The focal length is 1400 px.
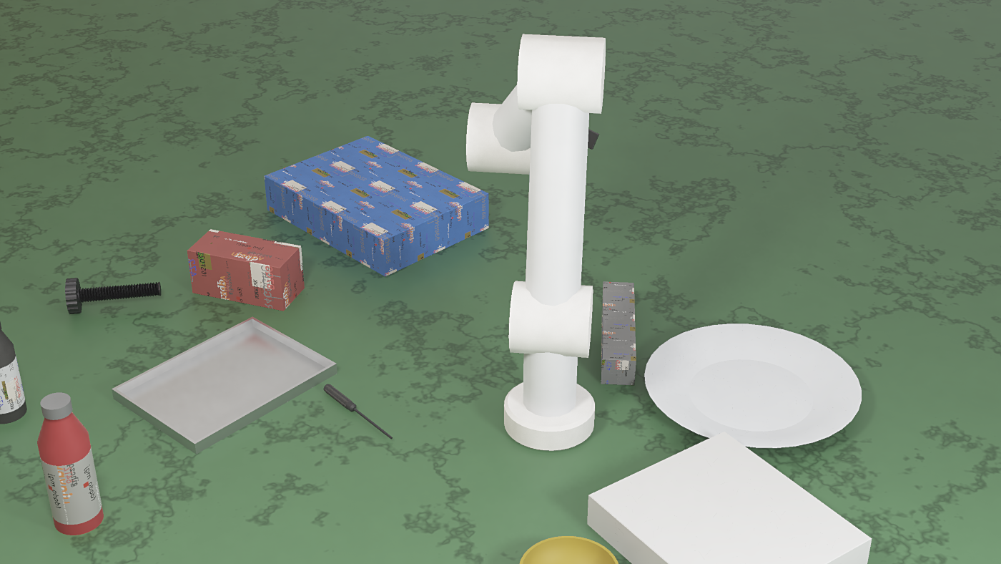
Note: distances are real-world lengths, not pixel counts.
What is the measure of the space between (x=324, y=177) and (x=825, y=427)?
85.3 cm

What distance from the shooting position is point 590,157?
2.293 metres

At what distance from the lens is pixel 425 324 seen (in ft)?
6.103

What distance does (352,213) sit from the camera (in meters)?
2.000

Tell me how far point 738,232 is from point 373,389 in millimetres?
647

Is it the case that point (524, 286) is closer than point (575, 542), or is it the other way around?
point (575, 542)

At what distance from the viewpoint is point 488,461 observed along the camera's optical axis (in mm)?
1613

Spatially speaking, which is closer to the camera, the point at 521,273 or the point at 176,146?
the point at 521,273

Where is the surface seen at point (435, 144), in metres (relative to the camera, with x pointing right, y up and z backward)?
(-0.108, 0.229, -2.334)

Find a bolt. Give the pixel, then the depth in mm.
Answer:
[104,293], 1872 mm

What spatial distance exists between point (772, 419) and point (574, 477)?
0.262m

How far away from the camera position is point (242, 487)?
1.571 metres

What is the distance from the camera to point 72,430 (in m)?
1.451

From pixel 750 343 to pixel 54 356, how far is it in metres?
0.891

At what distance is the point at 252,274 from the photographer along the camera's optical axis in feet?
6.147

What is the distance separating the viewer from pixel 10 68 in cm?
261.0

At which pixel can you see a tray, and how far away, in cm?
[224,383], 173.8 cm

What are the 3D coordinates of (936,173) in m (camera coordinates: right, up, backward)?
(0.696, 0.173, -2.243)

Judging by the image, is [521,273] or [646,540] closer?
[646,540]
